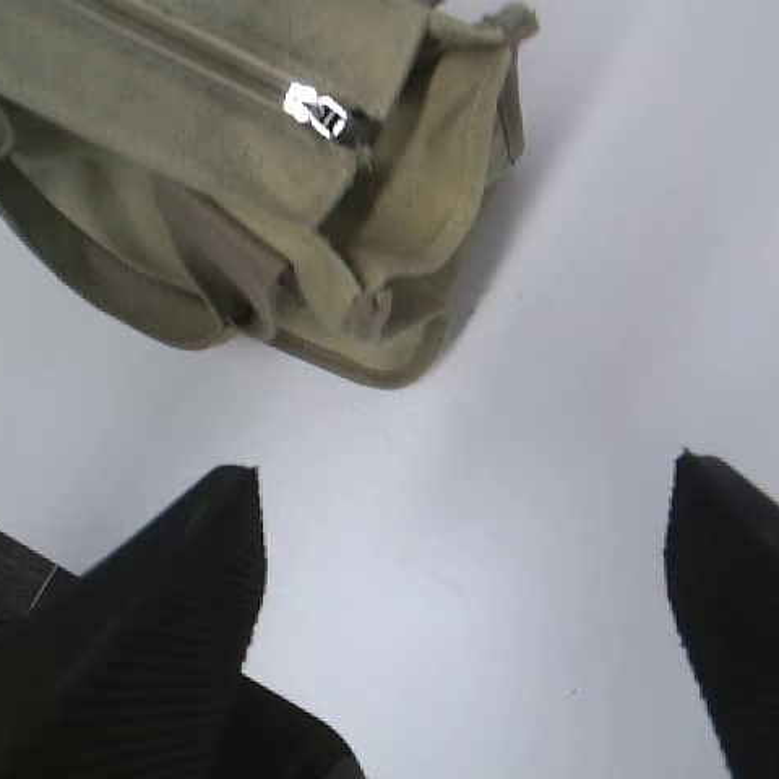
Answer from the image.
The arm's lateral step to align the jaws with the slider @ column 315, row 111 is 4.1 cm left.
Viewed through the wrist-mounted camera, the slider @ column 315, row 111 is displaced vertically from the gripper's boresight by 4.3 cm up.
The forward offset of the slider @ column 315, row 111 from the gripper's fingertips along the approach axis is 14.3 cm.
